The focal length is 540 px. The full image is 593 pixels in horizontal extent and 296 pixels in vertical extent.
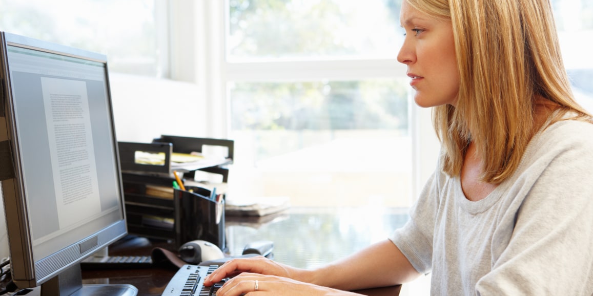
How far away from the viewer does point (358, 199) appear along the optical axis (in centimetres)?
261

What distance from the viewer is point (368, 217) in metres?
1.77

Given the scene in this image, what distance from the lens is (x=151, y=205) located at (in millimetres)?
1419

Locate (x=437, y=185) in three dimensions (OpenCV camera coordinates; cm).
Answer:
(30, 8, 113)

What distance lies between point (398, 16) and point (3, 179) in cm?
204

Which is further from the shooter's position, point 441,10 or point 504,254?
point 441,10

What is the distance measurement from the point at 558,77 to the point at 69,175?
0.83 metres

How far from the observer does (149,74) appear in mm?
2243

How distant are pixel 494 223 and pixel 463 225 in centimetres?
12

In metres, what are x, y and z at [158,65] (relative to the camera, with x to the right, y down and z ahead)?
(-0.60, -0.36, 2.34)

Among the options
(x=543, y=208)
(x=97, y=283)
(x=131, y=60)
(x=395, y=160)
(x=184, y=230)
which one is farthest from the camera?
(x=395, y=160)

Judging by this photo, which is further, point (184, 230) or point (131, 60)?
point (131, 60)

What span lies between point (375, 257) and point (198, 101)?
152cm

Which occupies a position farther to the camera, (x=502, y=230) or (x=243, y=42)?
(x=243, y=42)

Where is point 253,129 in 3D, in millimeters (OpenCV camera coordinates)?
(-212, -92, 2646)

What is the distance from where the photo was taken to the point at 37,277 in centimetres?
78

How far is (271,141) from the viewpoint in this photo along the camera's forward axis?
2630 millimetres

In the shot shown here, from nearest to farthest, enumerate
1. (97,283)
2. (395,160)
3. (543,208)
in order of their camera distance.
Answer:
(543,208) < (97,283) < (395,160)

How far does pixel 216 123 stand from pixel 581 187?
2018 millimetres

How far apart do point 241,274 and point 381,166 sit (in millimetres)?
1743

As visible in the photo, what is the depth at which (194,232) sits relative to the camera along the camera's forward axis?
131 centimetres

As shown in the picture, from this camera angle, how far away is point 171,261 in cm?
116

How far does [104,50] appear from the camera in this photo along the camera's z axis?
6.03ft
